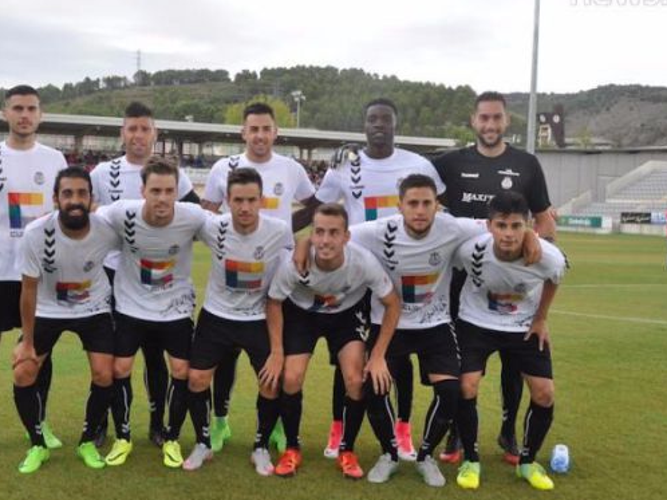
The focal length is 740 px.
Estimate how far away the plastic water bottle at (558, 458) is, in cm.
456.6
